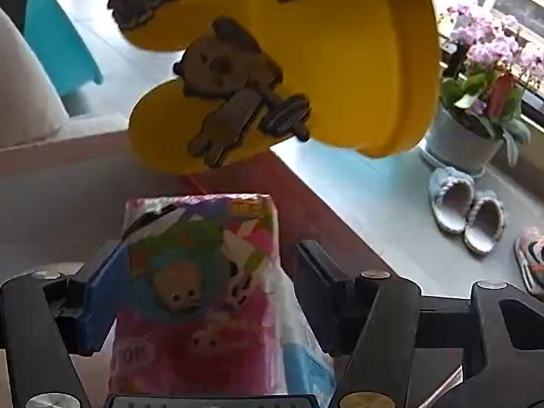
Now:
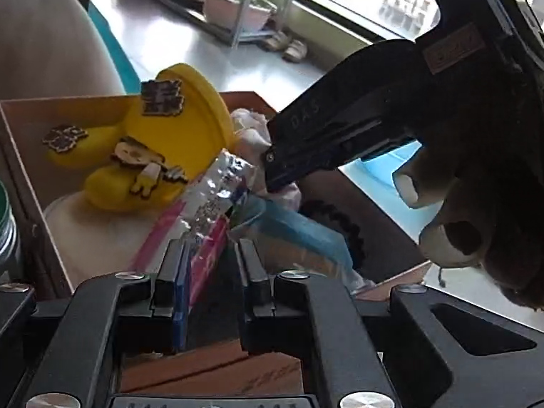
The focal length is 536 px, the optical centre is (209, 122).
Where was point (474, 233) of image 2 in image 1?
out of view
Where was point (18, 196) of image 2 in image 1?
out of view
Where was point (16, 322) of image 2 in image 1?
on the gripper
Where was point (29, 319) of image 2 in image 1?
on the gripper
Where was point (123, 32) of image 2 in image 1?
out of view
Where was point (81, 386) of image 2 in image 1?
on the gripper
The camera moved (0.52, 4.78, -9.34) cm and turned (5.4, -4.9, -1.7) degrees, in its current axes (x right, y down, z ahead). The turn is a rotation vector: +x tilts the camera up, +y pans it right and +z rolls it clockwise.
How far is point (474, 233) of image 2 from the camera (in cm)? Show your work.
Match in image 1: out of view, so can't triangulate
Depth ≈ 18.4 cm
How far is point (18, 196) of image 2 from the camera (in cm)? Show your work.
Match in image 1: out of view, so can't triangulate
Depth ≈ 26.3 cm
